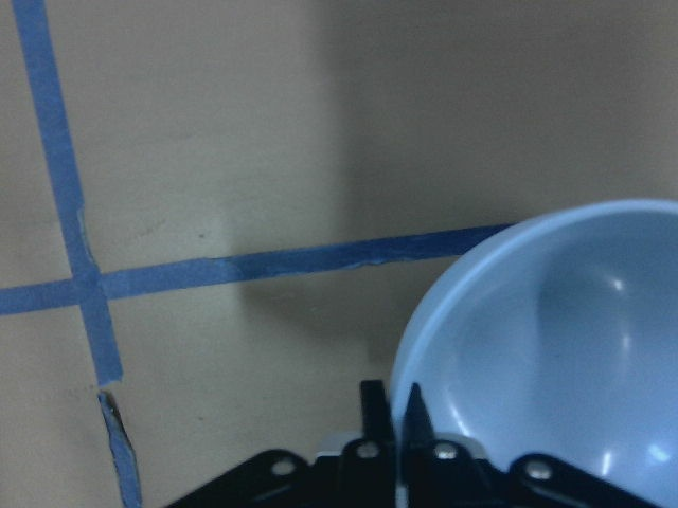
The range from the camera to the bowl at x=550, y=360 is 18.8 cm.
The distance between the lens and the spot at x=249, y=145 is 17.3 cm.
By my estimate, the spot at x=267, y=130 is 17.3 cm from the camera.
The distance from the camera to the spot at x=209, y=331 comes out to 18.7 cm.
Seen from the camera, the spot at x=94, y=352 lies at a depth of 18.6 cm.
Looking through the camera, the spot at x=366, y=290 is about 18.7 cm away.
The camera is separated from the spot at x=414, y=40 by 16.9 cm.
